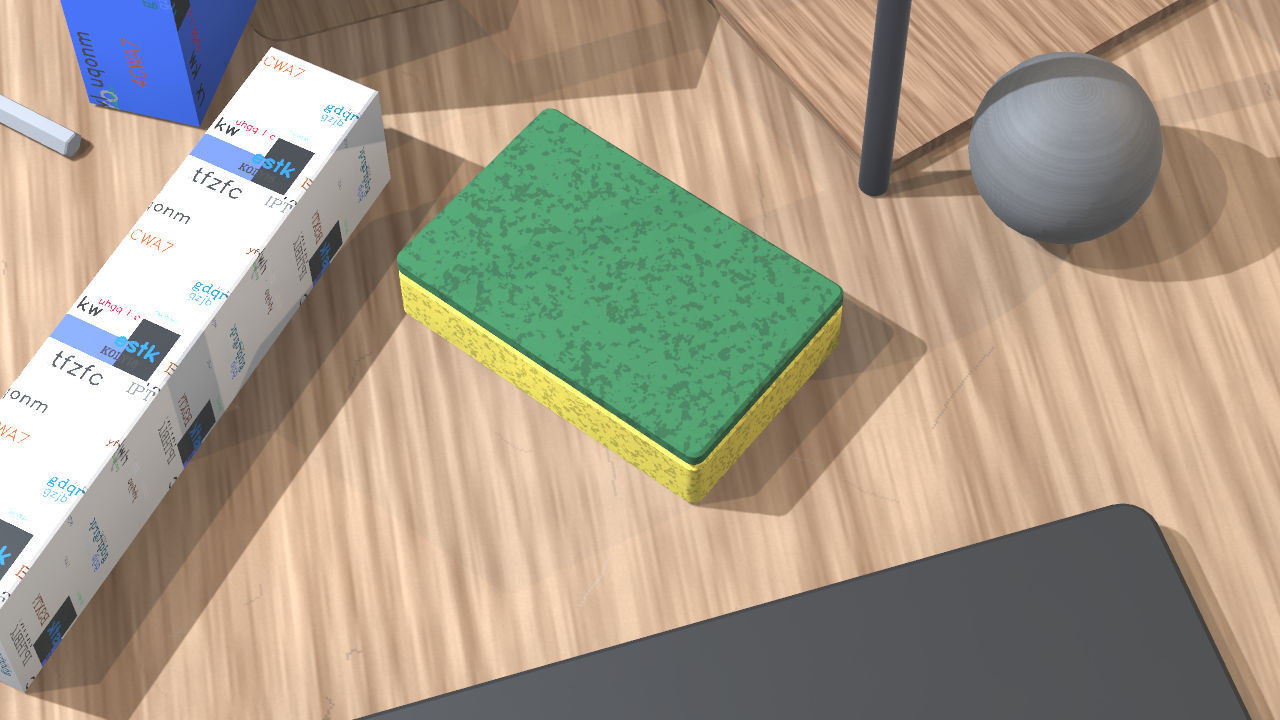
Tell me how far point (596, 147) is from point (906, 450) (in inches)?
5.06

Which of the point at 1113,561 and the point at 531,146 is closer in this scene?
the point at 1113,561

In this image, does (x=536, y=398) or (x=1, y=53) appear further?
(x=1, y=53)

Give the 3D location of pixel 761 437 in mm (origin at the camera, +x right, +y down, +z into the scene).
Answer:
(35, 22, 765)

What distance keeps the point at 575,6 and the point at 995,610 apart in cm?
25.3

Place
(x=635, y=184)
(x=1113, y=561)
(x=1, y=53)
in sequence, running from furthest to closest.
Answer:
(x=1, y=53) > (x=635, y=184) > (x=1113, y=561)

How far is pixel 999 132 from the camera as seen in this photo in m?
0.767

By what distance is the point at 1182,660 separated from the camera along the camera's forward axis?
0.712 metres

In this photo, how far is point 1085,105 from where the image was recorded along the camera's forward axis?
0.759 meters

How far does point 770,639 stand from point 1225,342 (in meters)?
0.172

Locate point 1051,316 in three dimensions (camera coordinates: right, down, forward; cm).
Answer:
(12.2, -1.3, 78.7)

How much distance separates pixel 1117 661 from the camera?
2.337ft

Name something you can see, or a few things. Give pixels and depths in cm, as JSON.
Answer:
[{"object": "ball", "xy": [1065, 147], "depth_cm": 75.7}]

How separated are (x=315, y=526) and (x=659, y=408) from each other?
0.103 metres

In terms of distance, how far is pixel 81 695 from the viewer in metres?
0.722

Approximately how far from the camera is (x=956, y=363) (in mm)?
778

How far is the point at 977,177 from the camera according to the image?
0.781 meters

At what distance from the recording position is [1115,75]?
30.25 inches
